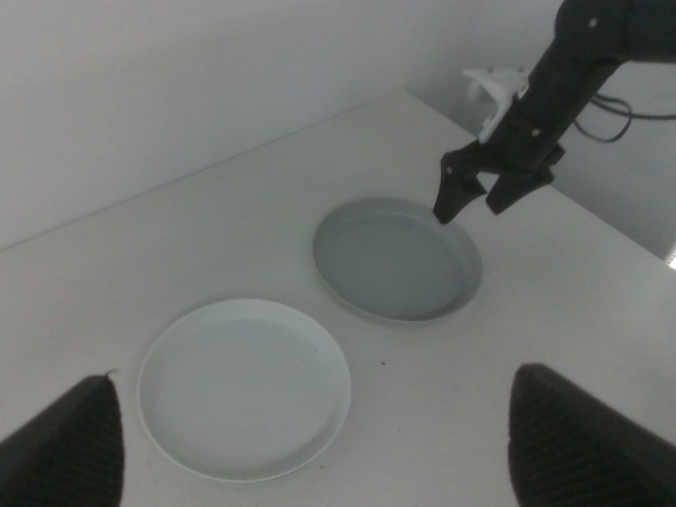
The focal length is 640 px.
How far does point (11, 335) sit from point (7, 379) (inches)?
approx. 2.0 in
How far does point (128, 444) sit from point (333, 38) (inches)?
approx. 21.6 in
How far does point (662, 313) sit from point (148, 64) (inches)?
approx. 24.0 in
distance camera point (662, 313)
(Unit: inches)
approx. 28.3 in
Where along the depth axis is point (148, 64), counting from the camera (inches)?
approx. 25.7 in
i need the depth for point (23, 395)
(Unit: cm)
approx. 55.8 cm
